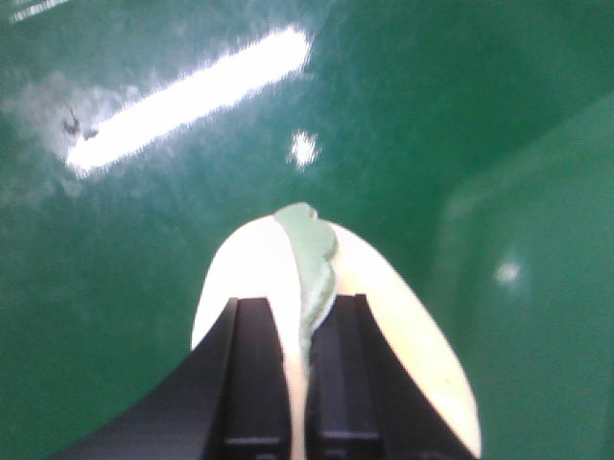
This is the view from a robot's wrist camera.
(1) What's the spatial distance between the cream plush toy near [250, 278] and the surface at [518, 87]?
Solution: 15.0 cm
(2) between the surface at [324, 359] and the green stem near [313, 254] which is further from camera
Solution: the green stem near [313, 254]
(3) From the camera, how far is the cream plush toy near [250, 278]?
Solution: 11.7 cm
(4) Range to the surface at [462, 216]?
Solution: 18.5 cm
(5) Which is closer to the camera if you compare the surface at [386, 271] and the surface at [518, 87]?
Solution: the surface at [386, 271]
